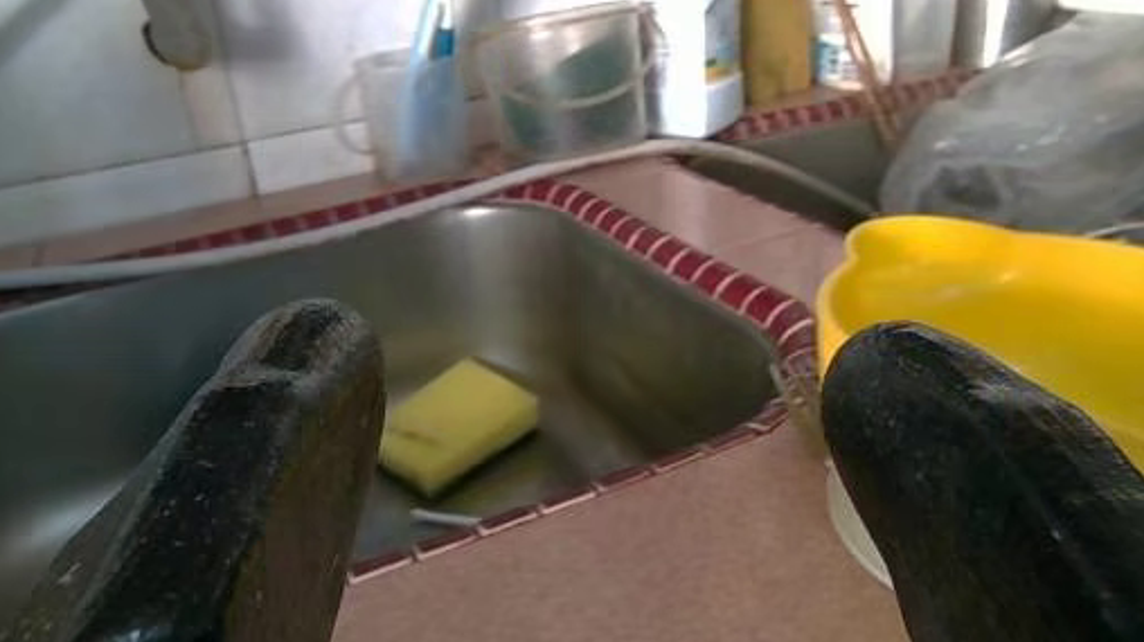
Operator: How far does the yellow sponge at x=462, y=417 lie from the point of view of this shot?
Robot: Roughly 0.55 metres.
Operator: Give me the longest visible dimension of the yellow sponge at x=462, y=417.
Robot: Approximately 0.09 metres.
